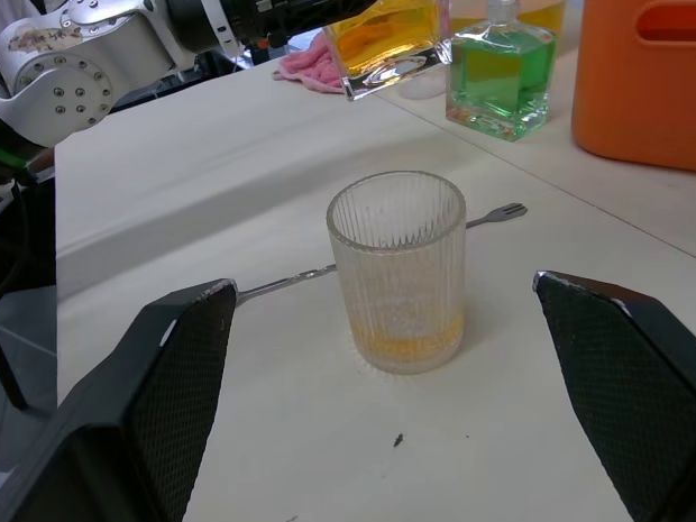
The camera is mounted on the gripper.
[request] 90 centimetres: is pixel (202, 229) farther than that from the camera? (Y/N)
[reply] N
[request] Guess how far pixel (468, 166) is from the lens.
[reply] 40.6 centimetres
[request] Distance of pixel (202, 229) relative to pixel (264, 241)?
[reply] 6.6 centimetres
